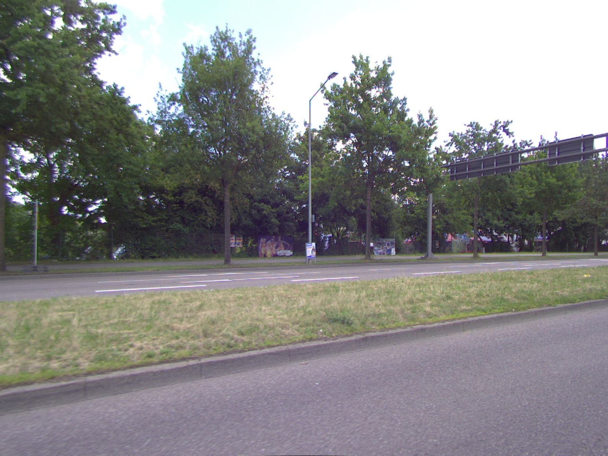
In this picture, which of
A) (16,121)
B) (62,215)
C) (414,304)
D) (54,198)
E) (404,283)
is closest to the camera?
(414,304)

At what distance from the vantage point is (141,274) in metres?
14.9

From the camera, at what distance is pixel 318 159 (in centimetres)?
3090

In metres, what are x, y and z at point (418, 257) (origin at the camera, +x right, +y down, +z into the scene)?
(7.67, 1.90, 24.86)

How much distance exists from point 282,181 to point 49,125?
637 inches

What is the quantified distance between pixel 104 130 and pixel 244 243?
14.2m

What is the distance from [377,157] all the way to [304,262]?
8987 millimetres

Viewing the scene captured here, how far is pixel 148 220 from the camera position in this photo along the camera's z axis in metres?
23.7

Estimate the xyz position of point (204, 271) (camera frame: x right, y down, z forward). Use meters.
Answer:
(-4.28, 1.79, 16.07)

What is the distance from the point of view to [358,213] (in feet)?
128

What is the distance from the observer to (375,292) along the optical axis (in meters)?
7.69

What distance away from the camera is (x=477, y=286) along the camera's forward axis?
8.50 meters

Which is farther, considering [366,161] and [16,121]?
[366,161]

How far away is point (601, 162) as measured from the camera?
39.9 m

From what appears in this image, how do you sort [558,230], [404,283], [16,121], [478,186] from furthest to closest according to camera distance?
[558,230] → [478,186] → [16,121] → [404,283]

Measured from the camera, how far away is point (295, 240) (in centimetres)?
3253

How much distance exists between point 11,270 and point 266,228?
1630 centimetres

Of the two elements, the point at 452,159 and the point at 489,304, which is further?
the point at 452,159

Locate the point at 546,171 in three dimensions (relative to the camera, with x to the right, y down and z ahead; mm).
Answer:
(21268, -4801, 32630)

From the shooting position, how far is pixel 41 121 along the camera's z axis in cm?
1536

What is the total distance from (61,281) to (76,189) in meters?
15.0

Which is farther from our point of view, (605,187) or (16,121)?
(605,187)

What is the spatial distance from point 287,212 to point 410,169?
9862 mm
